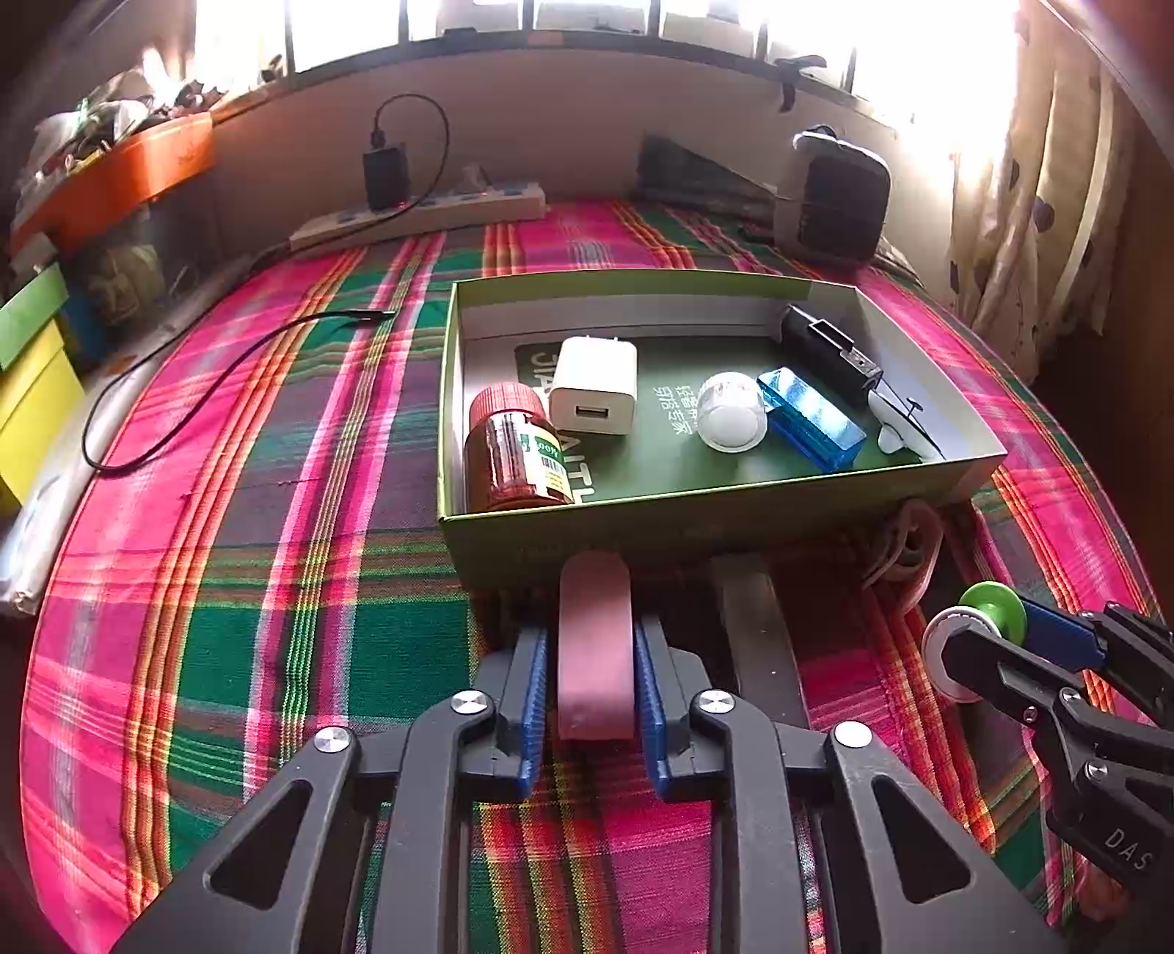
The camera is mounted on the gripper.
[request] How much jaw opening does the white charger require?
[reply] About 0.031 m, judging by the image.
[request] Which one's further back, the green cardboard box located at (662, 498) or the white charger?
[reply] My answer is the white charger.
